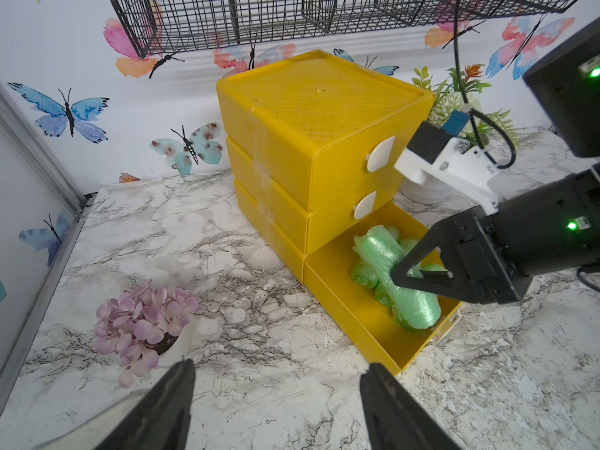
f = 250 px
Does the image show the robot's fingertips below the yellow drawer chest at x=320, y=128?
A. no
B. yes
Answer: B
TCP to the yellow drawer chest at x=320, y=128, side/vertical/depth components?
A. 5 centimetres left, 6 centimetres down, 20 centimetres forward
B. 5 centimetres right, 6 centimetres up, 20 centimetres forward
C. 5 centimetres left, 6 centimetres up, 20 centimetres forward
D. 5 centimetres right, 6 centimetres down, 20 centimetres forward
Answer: B
